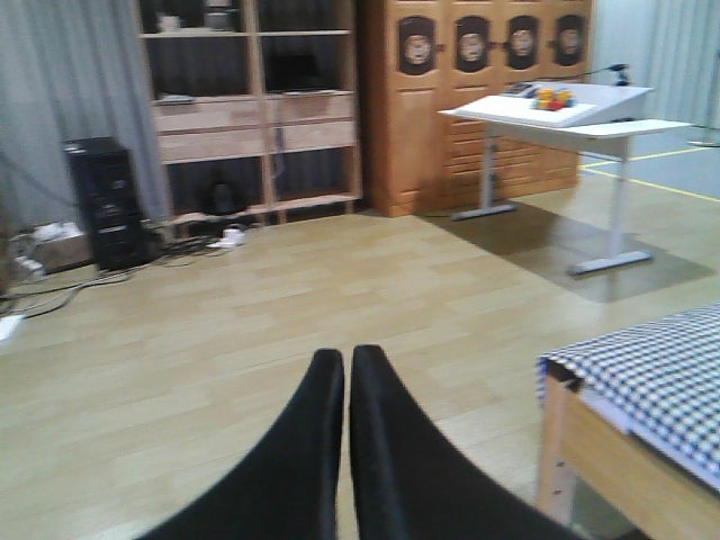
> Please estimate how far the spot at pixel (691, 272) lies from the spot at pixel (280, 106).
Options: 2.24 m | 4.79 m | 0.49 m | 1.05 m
2.24 m
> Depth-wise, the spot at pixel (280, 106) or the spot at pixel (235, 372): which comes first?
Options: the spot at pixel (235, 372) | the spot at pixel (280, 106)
the spot at pixel (235, 372)
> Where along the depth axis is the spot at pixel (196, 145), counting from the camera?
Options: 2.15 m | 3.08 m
3.08 m
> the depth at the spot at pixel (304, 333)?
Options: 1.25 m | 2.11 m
2.11 m
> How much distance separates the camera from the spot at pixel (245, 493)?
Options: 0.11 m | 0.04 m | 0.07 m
0.07 m
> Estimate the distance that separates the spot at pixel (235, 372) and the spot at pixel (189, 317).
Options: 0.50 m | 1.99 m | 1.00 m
0.50 m
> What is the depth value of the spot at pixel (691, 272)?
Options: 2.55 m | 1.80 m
2.55 m
